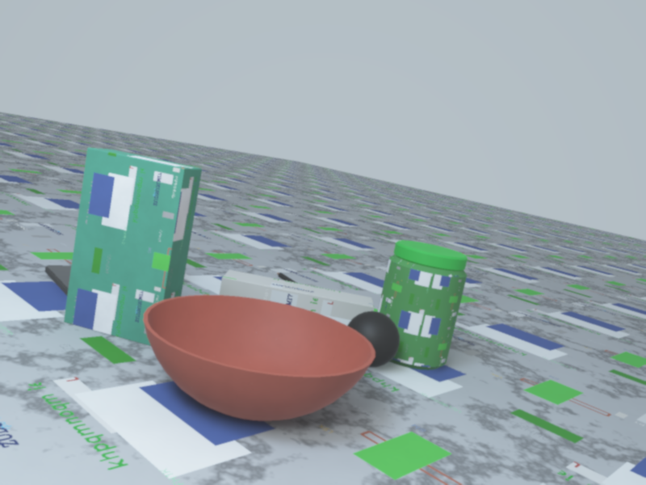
Distance from the jar at (423, 301) to the box at (129, 240)?
296 mm

What distance separates the bowl at (257, 348) from the surface at (253, 220)?
981 mm

What's the camera's distance to the bowl at (257, 348)?
563 mm

Range to the ball at (378, 335)?
601 mm

